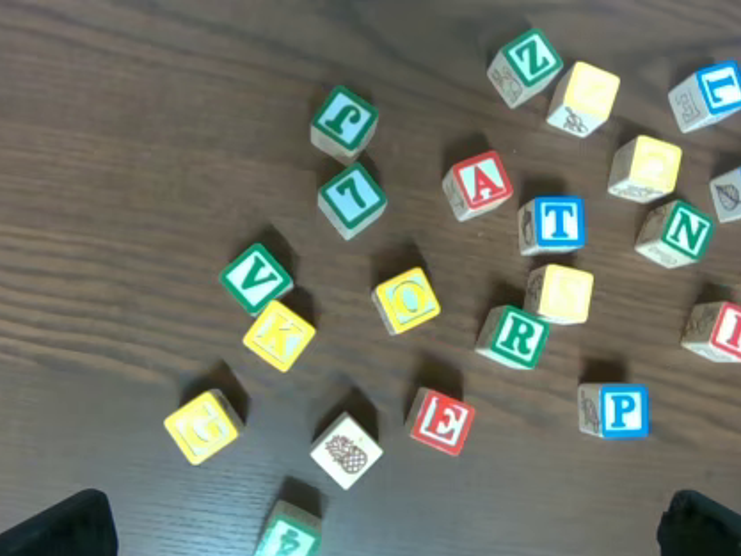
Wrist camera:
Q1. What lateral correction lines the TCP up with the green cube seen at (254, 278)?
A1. left: 2.8 inches

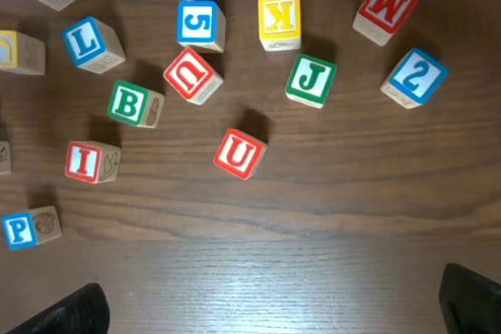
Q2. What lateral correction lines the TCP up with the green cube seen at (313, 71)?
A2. right: 1.4 inches

